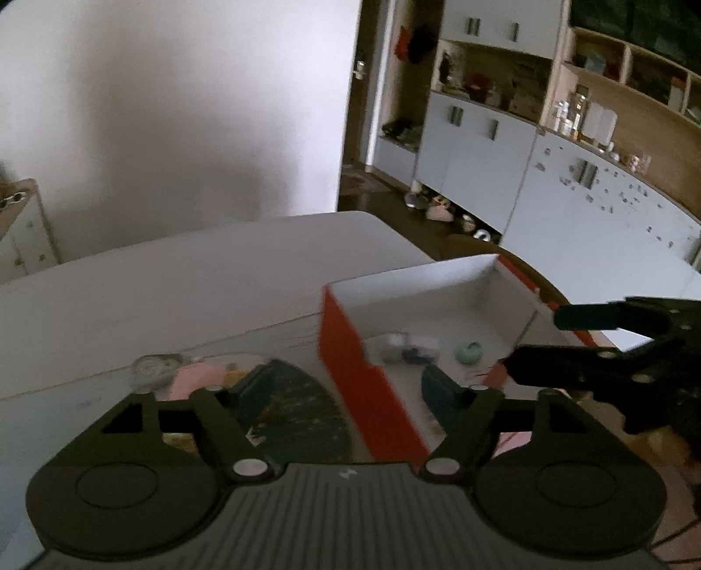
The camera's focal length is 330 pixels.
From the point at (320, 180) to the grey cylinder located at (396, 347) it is 111.3cm.
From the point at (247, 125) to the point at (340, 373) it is 103.2cm.
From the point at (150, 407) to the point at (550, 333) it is 43.0cm.
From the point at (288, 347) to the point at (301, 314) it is 5.8cm.
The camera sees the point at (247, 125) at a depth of 101.9cm.
